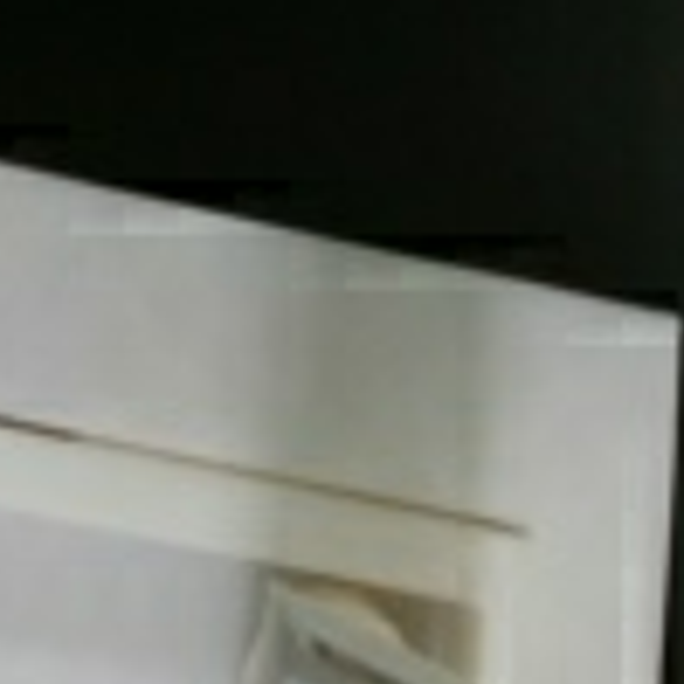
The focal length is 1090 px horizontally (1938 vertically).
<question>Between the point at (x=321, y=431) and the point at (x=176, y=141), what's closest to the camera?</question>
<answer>point at (x=321, y=431)</answer>
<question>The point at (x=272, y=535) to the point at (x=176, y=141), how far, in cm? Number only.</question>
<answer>4.7</answer>
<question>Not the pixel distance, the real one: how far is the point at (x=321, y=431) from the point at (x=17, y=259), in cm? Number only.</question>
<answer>4.6</answer>
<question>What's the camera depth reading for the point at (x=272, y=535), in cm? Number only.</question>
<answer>15.8</answer>
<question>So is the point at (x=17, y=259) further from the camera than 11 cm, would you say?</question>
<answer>yes</answer>
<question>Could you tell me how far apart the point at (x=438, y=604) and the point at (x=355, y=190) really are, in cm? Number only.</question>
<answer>4.5</answer>
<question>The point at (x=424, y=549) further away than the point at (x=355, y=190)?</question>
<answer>no</answer>
